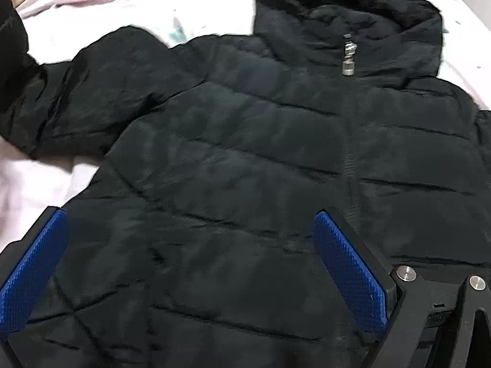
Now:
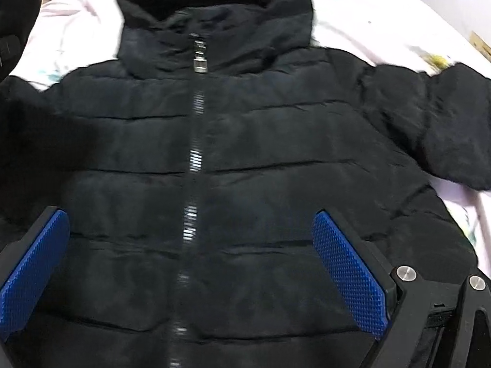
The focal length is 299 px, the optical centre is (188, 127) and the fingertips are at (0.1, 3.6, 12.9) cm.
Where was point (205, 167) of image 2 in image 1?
[357, 173]
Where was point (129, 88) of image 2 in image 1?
[279, 70]
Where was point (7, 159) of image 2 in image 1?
[127, 115]
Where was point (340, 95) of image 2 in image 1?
[464, 132]
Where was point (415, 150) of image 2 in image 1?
out of view
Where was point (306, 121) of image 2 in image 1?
[439, 149]
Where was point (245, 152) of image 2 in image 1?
[391, 166]
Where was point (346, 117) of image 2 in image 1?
[468, 154]
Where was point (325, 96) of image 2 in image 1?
[452, 129]
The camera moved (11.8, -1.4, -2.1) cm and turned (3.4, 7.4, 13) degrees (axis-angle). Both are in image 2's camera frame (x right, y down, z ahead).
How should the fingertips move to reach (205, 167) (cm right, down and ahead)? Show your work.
In image 1: (357, 173)
Lens distortion: too large to triangulate
Depth by eye ≈ 27.9 cm
Right of the camera = (x − centre x) × depth ÷ focal length = (205 − 188) × 27.9 ÷ 299 = 1.6 cm
Down from the camera = (y − centre y) × depth ÷ focal length = (167 − 127) × 27.9 ÷ 299 = 3.7 cm
From the fingertips = (right, down, depth) − fingertips = (1.6, 3.7, 27.9) − (0.1, 3.6, 12.9) = (1.5, 0.1, 15.0) cm
Between the fingers? no
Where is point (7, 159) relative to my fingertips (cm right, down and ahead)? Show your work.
In image 1: (127, 115)
Lens distortion: too large to triangulate
Depth by eye ≈ 29.7 cm
Right of the camera ≈ -20.7 cm
Down from the camera ≈ 3.6 cm
From the fingertips = (right, down, depth) − fingertips = (-20.7, 3.6, 29.7) − (0.1, 3.6, 12.9) = (-20.8, 0.0, 16.8) cm
Between the fingers? no
